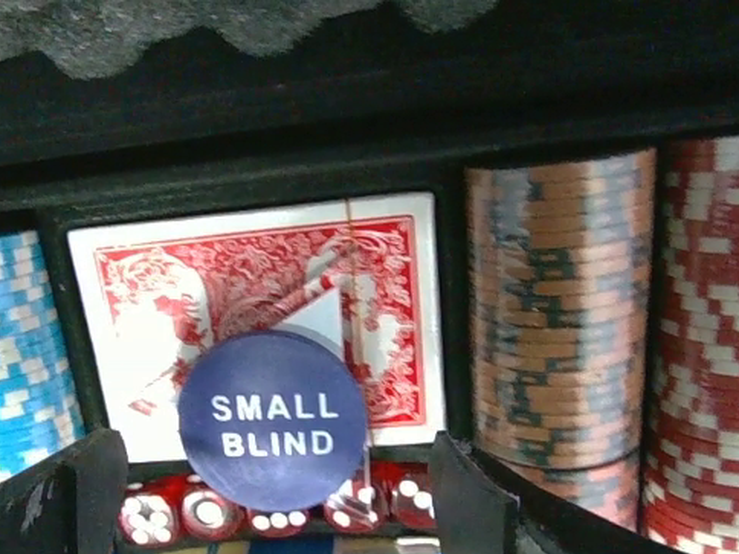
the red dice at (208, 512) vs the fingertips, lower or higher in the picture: Lower
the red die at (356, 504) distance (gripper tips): 4.1 centimeters
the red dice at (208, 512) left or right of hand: Left
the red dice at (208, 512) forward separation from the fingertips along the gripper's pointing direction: 0.6 centimeters
